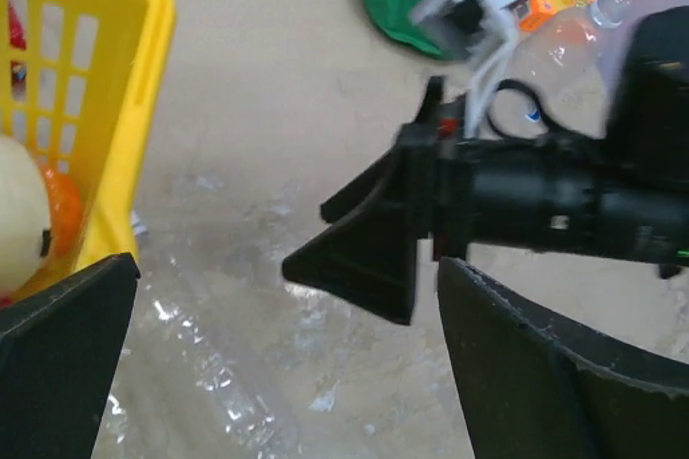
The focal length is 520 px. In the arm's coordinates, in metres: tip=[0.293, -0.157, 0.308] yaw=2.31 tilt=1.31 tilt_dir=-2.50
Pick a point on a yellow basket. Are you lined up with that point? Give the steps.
Yellow basket: at (83, 118)
Where the gripper would land if lowered straight down: (161, 371)
Gap right in the image ≈ -0.078 m
Gap up in the image ≈ 0.130 m
Image right, in the arm's axes = (cos(yaw), sin(yaw)) = (cos(2.31), sin(2.31)) = (-0.674, 0.739)
Image up, in the arm's axes = (-sin(yaw), cos(yaw)) = (-0.739, -0.674)
Move = gap right * image right + gap up * image up = -0.078 * (-0.674, 0.739) + 0.130 * (-0.739, -0.674) = (-0.043, -0.145) m
Target = tip + move = (0.293, -0.157) + (-0.043, -0.145) = (0.250, -0.302) m
Length of the move = sqrt((-0.043)^2 + (-0.145)^2) = 0.151 m
Lined up (within 0.02 m)? 0.151 >= 0.02, so no
